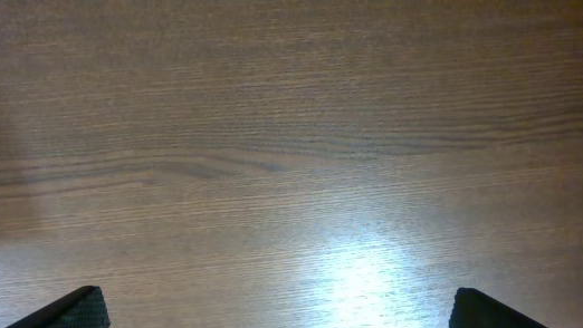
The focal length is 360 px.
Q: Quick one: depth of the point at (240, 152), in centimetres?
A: 27.6 centimetres
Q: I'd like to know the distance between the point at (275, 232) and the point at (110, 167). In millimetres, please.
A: 137 millimetres
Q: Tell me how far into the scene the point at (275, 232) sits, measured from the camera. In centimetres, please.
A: 29.5 centimetres
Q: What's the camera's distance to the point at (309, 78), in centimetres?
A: 27.1 centimetres
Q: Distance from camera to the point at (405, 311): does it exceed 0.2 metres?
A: yes
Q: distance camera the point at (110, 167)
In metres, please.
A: 0.264 metres
